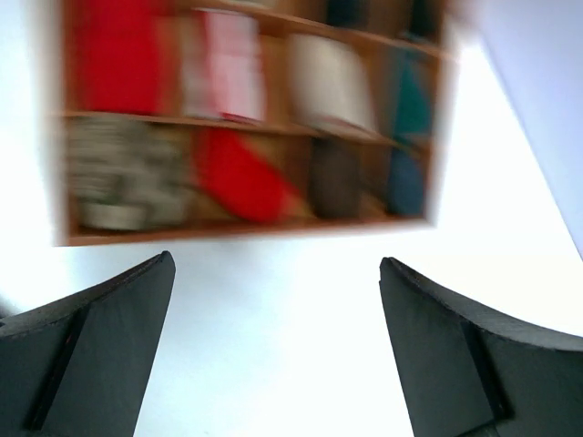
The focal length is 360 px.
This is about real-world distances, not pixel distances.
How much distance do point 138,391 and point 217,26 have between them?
0.797 feet

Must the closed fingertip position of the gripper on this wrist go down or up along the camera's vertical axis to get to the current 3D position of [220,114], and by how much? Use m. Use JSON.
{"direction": "up", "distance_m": 0.097}

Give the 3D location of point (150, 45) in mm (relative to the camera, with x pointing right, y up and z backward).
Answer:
(-96, 121, -244)

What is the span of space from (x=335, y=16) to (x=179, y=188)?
189 mm

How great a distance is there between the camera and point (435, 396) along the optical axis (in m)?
0.092

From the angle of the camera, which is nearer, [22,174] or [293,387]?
[22,174]

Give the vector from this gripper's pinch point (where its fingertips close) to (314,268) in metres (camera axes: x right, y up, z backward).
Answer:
(0.033, -0.034, -0.240)

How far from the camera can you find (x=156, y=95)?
24.7cm

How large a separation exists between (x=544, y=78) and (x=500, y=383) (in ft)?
1.495

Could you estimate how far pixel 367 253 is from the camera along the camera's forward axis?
1.370ft

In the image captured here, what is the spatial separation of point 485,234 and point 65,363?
539mm

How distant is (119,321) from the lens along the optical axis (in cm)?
10.2

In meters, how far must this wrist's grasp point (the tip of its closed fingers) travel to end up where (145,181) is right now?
0.157

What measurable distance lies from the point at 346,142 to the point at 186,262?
18.0 cm

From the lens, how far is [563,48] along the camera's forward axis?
14.05 inches

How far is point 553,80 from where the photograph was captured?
0.390 m

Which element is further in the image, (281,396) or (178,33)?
(281,396)

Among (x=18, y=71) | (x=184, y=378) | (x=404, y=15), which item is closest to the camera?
(x=18, y=71)

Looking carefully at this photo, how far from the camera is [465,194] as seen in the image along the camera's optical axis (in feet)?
1.540

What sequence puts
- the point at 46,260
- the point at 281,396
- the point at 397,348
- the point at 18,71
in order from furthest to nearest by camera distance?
the point at 281,396, the point at 46,260, the point at 18,71, the point at 397,348

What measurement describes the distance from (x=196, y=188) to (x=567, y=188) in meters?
0.529

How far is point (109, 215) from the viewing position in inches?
10.01

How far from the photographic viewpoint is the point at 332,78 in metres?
0.300

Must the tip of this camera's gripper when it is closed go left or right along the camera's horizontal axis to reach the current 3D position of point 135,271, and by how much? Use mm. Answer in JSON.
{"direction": "left", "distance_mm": 47}

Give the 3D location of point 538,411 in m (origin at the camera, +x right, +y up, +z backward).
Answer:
(0.041, -0.031, -0.058)

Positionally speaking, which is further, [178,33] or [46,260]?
[46,260]

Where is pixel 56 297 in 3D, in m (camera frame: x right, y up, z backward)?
(-0.190, -0.062, -0.287)
